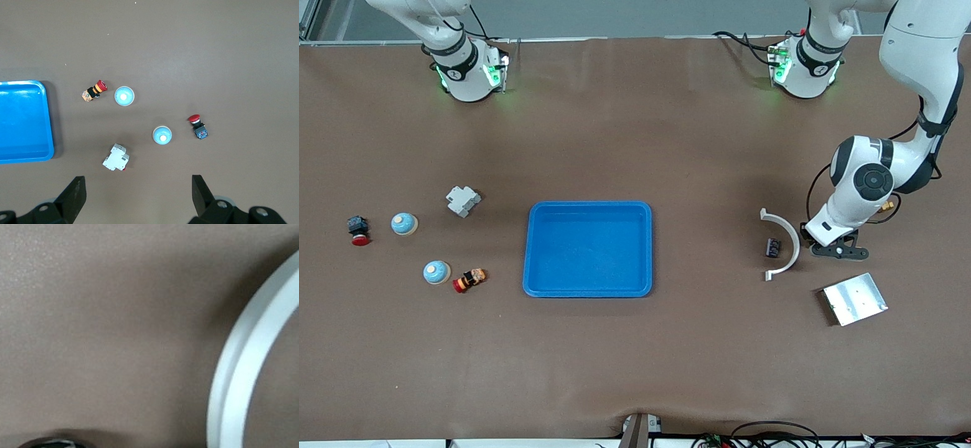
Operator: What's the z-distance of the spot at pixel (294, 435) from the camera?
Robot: 16.5 cm
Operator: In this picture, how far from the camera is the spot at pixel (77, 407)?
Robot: 16.1 cm
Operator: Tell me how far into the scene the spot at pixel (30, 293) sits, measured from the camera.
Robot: 15.5 cm
